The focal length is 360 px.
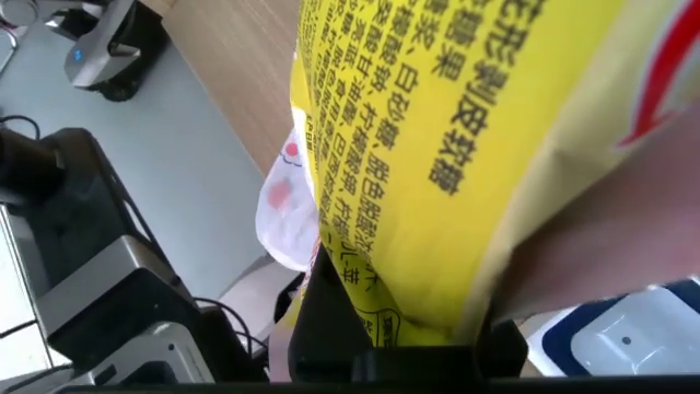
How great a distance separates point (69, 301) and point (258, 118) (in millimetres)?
306

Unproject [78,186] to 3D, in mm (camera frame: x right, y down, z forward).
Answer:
(-354, -11, 461)

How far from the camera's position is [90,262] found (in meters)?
0.422

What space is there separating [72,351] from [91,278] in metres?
0.084

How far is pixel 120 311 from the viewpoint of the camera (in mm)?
408

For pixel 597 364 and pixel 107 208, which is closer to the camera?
pixel 597 364

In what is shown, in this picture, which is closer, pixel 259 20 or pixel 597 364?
pixel 597 364

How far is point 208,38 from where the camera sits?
0.482 m

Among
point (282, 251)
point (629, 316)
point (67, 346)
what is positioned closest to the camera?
point (629, 316)

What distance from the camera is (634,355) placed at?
201 mm

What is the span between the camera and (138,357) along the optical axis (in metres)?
0.385

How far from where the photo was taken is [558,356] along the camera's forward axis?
0.712ft

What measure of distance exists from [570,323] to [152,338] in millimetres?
399

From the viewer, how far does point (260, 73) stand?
434mm

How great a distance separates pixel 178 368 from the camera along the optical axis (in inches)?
14.72

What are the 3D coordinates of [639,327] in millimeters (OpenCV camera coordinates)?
(164, 75, 200)

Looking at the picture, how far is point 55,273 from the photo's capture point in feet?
1.408

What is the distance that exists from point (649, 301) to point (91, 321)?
515 mm

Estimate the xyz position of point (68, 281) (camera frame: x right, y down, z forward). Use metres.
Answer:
(-0.334, 0.103, 0.420)

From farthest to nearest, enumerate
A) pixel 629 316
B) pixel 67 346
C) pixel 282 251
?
pixel 67 346 > pixel 282 251 > pixel 629 316

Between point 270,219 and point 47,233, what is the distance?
0.351 m

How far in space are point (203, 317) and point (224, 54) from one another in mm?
333

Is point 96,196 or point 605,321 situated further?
point 96,196
